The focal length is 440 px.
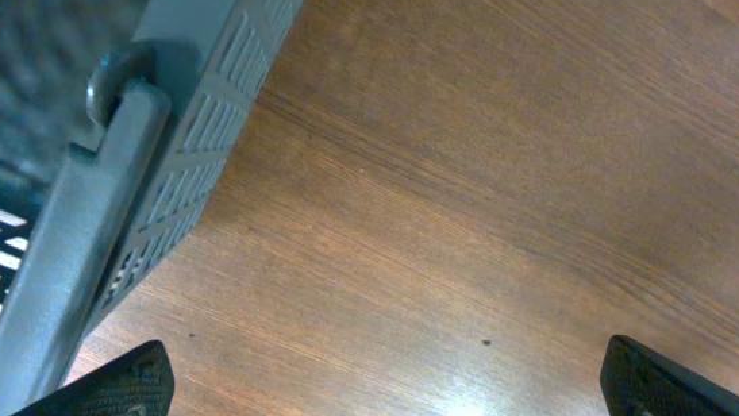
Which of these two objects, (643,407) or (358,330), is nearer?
(643,407)

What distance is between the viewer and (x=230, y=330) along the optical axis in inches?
15.13

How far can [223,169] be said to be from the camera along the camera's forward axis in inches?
14.52

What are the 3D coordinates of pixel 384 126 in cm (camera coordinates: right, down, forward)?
(1.3, -7.0, 37.4)

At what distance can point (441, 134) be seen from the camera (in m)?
0.378

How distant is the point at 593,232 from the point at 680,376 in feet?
1.185

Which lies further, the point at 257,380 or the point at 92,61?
the point at 257,380

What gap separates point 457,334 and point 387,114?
0.208 metres

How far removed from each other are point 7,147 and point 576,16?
47.9 centimetres

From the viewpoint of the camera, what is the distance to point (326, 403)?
397 mm

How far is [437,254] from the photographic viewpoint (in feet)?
1.276

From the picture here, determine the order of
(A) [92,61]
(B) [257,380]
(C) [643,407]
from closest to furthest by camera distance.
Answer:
(C) [643,407]
(A) [92,61]
(B) [257,380]

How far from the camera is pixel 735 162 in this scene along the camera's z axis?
1.306 ft

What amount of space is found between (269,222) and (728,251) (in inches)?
17.23

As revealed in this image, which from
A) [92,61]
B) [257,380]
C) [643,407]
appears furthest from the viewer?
[257,380]

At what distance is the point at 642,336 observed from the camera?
41.1 cm

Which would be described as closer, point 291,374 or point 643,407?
point 643,407

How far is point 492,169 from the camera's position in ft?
1.259

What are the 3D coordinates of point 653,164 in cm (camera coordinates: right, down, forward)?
(26.4, -4.1, 39.3)

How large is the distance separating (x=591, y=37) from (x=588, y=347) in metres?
0.288

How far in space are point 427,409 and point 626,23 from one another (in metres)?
0.395

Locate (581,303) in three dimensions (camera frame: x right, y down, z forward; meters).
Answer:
(0.200, 0.090, 0.403)

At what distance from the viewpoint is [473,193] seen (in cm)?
38.5
